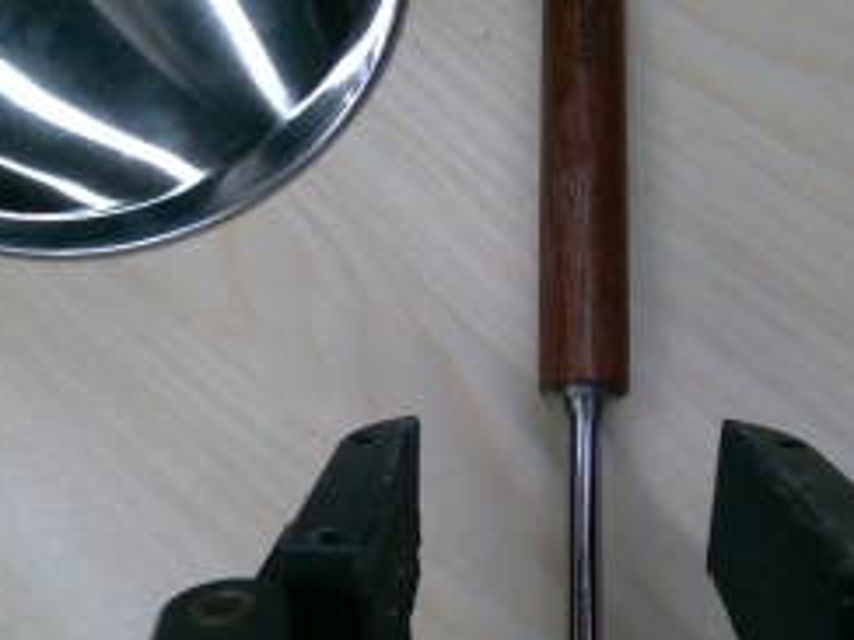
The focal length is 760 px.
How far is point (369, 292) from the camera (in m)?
0.165
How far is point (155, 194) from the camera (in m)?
0.168
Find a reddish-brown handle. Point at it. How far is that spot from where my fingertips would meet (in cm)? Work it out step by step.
Where the fingertips would meet: at (552, 463), depth ≈ 11.2 cm
Reddish-brown handle: at (582, 131), depth ≈ 15.2 cm
Forward = object depth - fingertip depth = 15.2 - 11.2 = 4.0 cm
Right of the fingertips ≈ 0.9 cm
Down from the fingertips ≈ -6.4 cm
Distance = √(forward² + right² + down²) = √(4.0² + 0.9² + (-6.4)²) = 7.6 cm
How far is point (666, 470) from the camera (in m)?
0.156
